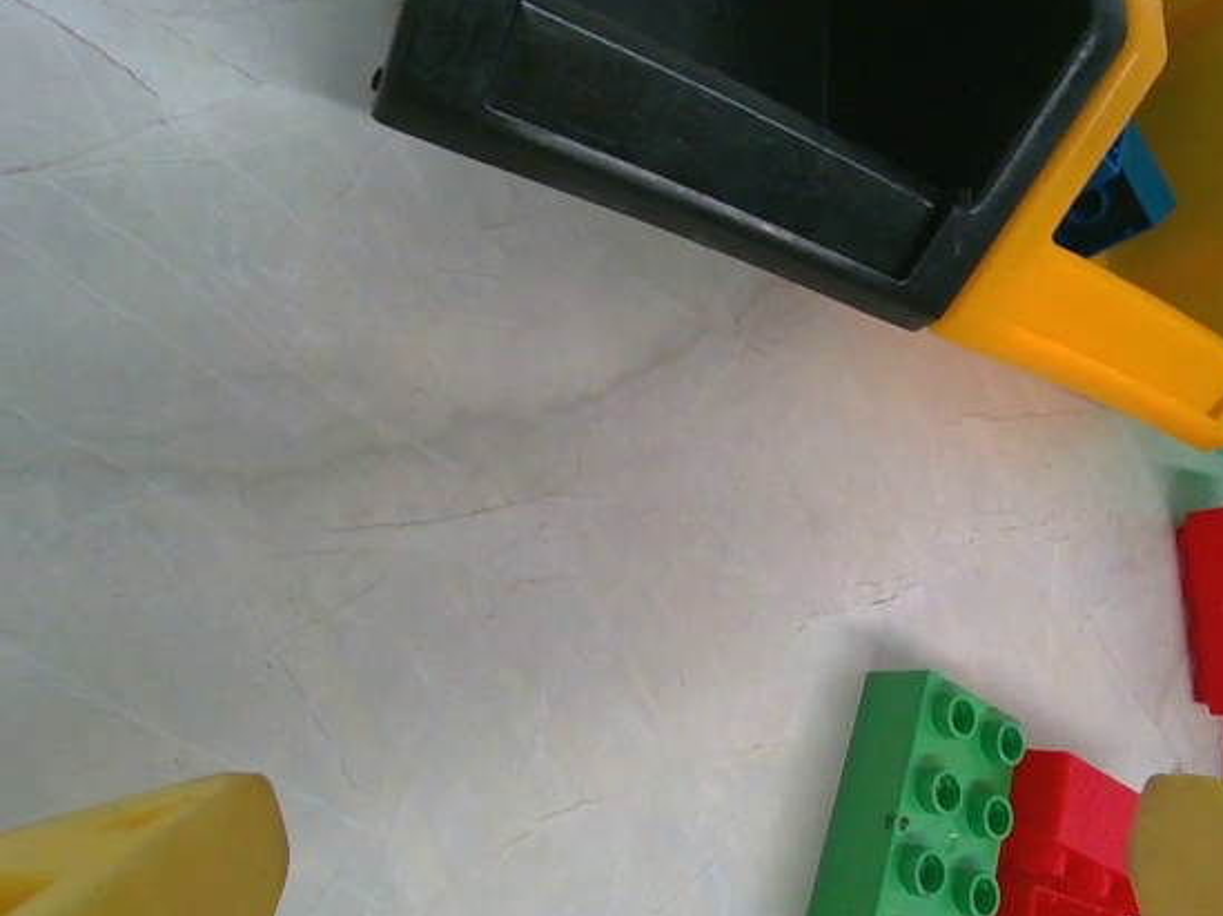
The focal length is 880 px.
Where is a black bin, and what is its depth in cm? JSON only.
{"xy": [754, 139], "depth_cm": 15.7}
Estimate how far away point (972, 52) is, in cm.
18.5
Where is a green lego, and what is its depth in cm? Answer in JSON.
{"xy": [903, 908], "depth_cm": 17.0}
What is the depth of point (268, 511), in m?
0.140
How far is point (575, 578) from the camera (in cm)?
16.7
